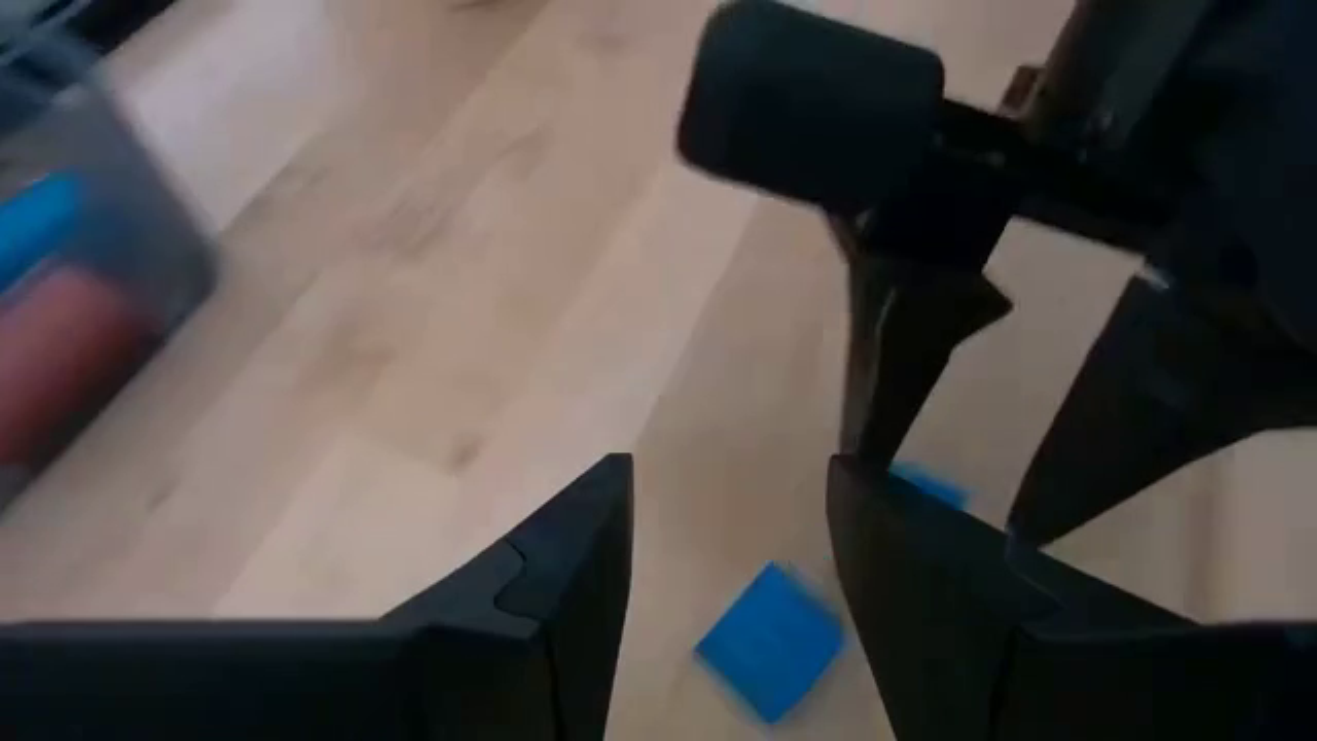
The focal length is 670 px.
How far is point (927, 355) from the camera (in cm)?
13.9
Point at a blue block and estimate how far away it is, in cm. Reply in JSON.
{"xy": [770, 647], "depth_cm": 18.8}
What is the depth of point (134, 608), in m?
0.203
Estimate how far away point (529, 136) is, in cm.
29.5
